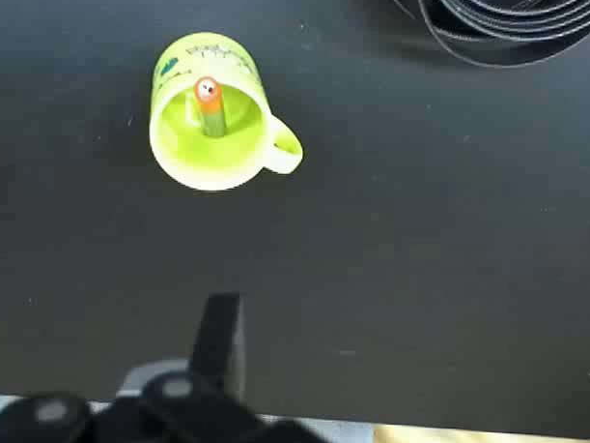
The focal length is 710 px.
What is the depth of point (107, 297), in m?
0.672
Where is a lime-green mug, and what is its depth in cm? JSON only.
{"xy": [176, 144], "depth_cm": 54.3}
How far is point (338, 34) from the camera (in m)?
0.564
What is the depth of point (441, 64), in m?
0.593
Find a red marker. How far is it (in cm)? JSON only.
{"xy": [211, 106], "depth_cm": 47.9}
